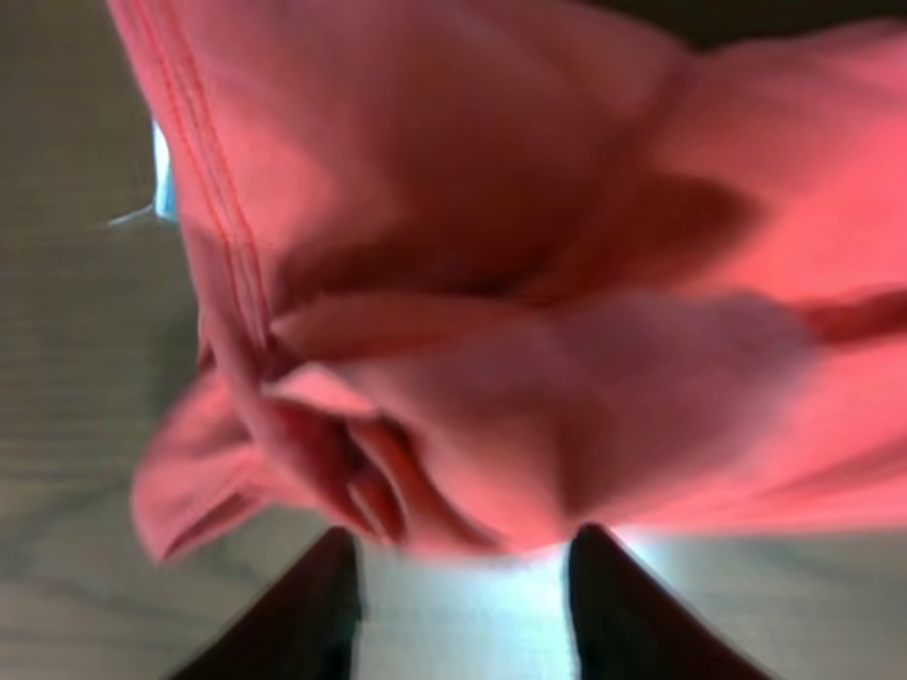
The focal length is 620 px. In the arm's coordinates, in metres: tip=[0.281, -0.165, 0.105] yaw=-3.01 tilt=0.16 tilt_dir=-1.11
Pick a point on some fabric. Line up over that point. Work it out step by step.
Fabric: at (630, 282)
Spot straight below the gripper: (479, 340)
Error right in the picture ≈ 0.043 m
Error up in the picture ≈ 0.024 m
Picture right, in the arm's axes = (cos(yaw), sin(yaw)) = (cos(-3.01), sin(-3.01)) = (-0.991, -0.131)
Picture up, in the arm's axes = (-sin(yaw), cos(yaw)) = (0.131, -0.991)
Move = error right · picture right + error up · picture up = 0.043 · (-0.991, -0.131) + 0.024 · (0.131, -0.991) = (-0.039, -0.029) m
Target = tip + move = (0.281, -0.165) + (-0.039, -0.029) = (0.242, -0.194) m
Length of the move = √((-0.039)² + (-0.029)²) = 0.049 m
Already lined up (within 0.02 m)? 0.049 ≥ 0.02, so no
